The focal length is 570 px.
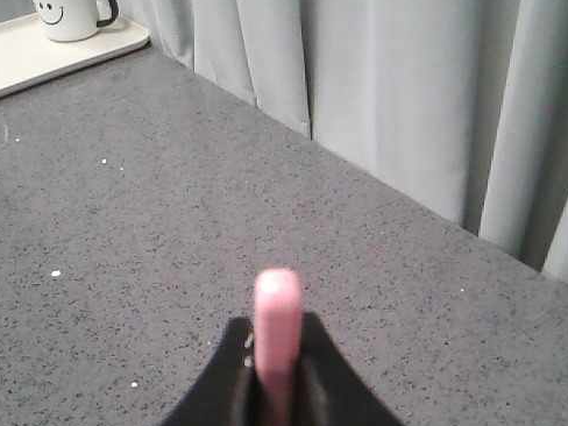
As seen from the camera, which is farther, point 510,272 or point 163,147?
point 163,147

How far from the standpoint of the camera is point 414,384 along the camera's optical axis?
40.1cm

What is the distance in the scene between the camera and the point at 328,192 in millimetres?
564

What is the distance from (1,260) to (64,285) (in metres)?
0.073

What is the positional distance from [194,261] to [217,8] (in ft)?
1.009

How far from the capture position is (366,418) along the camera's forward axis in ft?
0.253

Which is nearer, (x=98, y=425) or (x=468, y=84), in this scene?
(x=98, y=425)

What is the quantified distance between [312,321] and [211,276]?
1.248 feet

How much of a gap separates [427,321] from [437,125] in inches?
6.47

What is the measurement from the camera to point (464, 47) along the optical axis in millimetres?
440

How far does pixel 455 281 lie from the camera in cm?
47.2

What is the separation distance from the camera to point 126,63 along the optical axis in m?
0.797

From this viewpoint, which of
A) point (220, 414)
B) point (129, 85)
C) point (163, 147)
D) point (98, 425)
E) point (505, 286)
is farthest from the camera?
point (129, 85)

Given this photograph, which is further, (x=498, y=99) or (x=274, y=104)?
(x=274, y=104)

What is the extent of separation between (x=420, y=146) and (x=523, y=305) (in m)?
0.157

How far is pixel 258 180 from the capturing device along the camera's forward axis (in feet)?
1.910

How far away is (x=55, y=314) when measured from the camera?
456mm

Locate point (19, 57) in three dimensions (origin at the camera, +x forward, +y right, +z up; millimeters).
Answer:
(819, -381, 224)

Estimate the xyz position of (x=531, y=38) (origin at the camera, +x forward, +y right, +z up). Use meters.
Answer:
(0.397, 0.168, 0.119)

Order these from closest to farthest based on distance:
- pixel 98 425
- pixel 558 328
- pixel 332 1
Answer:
pixel 98 425 → pixel 558 328 → pixel 332 1

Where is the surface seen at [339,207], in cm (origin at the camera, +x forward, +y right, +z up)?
(54.6, 5.3, 0.5)

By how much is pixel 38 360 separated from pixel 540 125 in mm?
411

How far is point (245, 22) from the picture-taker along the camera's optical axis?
605 millimetres
